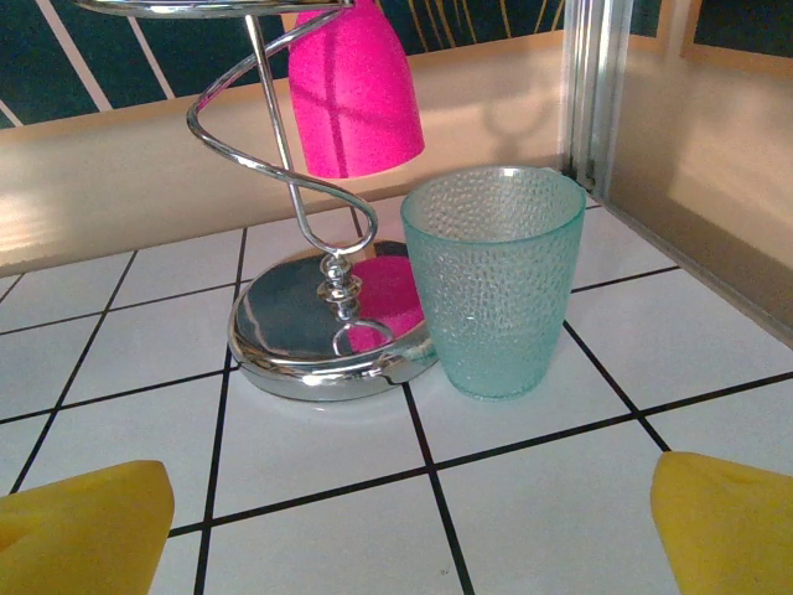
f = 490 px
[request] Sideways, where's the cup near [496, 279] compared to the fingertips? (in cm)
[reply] 3.8 cm right
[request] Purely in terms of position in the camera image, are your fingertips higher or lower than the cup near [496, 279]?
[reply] lower
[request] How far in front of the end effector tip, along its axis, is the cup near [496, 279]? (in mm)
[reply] roughly 115 mm
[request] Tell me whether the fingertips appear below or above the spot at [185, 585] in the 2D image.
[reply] above
